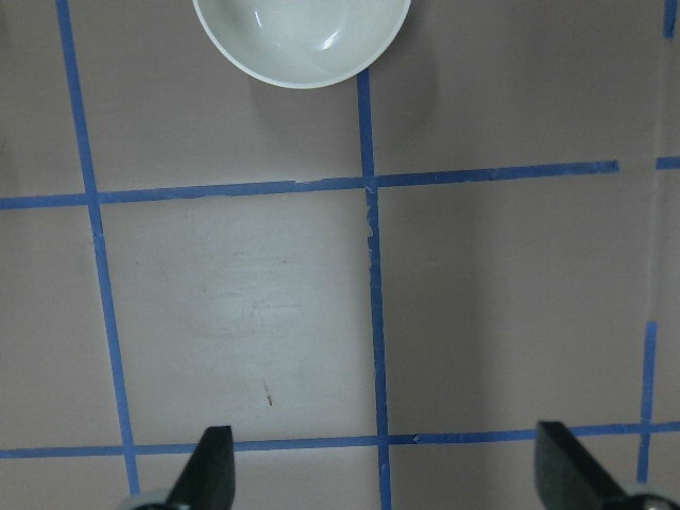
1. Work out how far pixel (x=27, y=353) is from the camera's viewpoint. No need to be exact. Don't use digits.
four hundred fifty-two millimetres
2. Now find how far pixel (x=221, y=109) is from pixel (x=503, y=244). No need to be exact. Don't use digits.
two hundred sixty-three millimetres
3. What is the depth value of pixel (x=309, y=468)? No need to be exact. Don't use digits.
four hundred sixty-eight millimetres
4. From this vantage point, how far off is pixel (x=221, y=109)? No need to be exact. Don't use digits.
four hundred seven millimetres
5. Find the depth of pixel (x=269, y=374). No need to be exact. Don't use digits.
four hundred fifty-one millimetres
